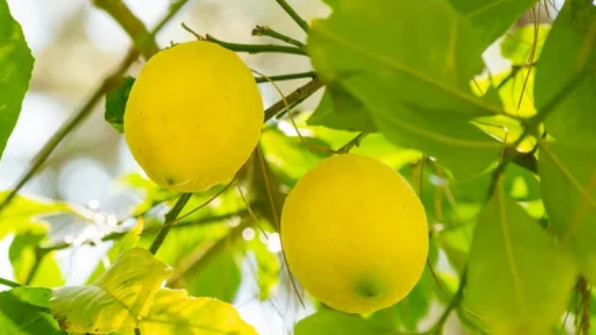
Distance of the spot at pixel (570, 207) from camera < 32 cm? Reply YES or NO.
NO
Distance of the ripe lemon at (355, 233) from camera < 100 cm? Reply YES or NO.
YES
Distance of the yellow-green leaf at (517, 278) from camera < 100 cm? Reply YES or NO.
YES
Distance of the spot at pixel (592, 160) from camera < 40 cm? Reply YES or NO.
NO
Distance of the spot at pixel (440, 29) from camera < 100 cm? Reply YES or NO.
YES
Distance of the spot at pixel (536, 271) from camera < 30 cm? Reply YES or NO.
NO
